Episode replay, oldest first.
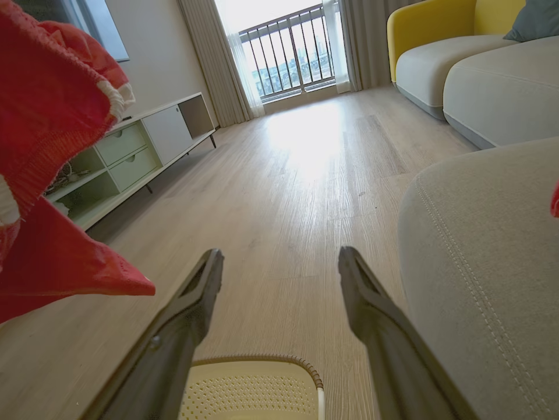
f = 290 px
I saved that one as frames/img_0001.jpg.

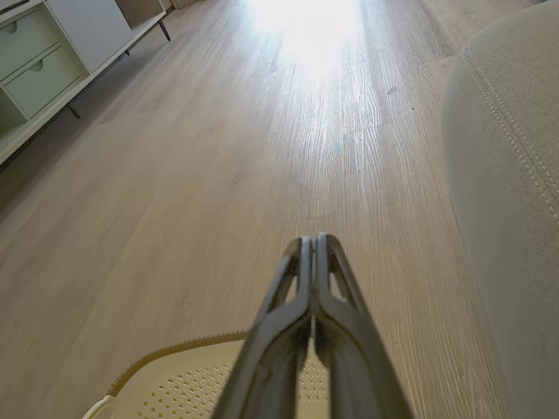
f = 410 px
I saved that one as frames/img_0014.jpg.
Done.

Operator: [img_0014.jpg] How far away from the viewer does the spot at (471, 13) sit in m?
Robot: 1.27 metres from the camera.
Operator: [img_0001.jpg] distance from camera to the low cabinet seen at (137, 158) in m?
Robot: Looks like 1.70 metres.
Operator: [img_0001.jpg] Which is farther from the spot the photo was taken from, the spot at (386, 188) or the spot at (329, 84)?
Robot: The spot at (329, 84) is farther.
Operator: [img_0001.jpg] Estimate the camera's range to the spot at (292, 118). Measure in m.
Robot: 2.88 metres, roughly.
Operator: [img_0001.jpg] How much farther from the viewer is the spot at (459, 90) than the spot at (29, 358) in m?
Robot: Approximately 0.32 metres.
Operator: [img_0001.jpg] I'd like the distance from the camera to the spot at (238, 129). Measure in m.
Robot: It's roughly 3.23 metres from the lens.
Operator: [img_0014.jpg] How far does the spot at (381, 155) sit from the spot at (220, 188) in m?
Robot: Somewhere around 0.41 metres.
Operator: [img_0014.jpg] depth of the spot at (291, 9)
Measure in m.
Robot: Its depth is about 2.13 metres.
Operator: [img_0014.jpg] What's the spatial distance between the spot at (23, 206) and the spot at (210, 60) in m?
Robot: That's roughly 1.01 metres.
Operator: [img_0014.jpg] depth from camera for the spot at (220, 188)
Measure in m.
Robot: The spot at (220, 188) sits about 1.05 metres away.
